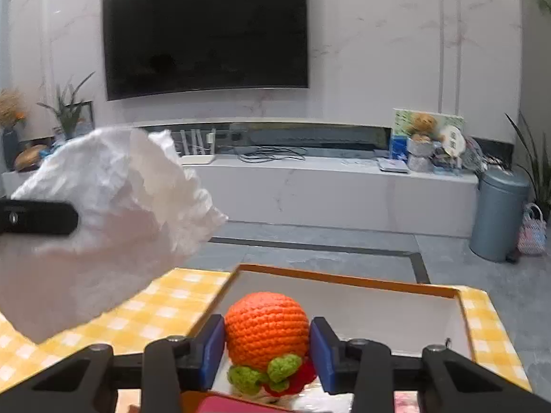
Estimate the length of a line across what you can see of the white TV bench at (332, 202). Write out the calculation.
Physical size ~ 34.7 cm
Endpoints: (331, 226), (335, 158)
Size in the image = sqrt((335 - 331)**2 + (226 - 158)**2) = 68 px
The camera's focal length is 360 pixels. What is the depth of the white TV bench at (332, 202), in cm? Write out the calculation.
Depth = focal length * physical size / size in the image = 360 * 34.7 / 68 = 183.7 cm
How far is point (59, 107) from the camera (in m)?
1.852
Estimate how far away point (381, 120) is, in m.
1.715
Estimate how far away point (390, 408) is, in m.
0.061
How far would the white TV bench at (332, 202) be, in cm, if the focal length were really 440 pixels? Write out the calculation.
Depth = focal length * physical size / size in the image = 440 * 34.7 / 68 = 224.5 cm
